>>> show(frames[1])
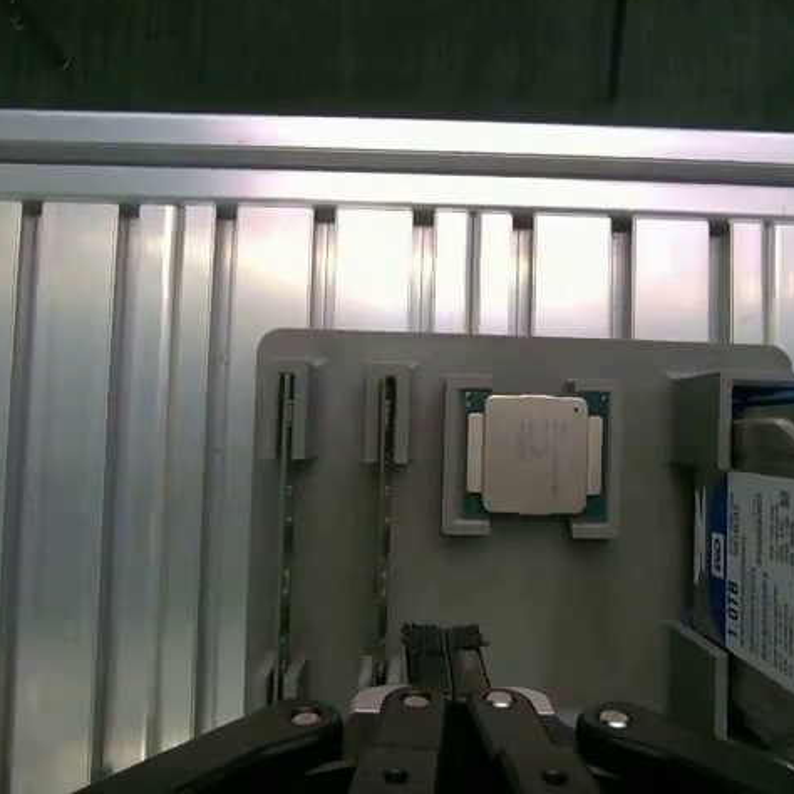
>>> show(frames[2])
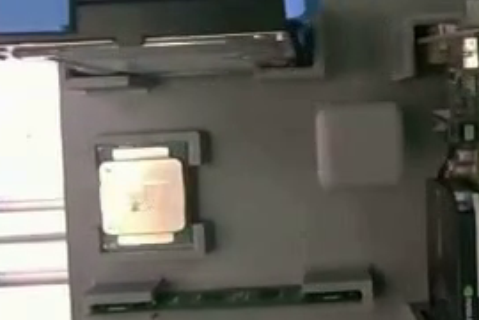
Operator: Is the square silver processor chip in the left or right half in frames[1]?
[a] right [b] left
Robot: a
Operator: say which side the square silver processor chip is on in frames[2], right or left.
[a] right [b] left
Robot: b
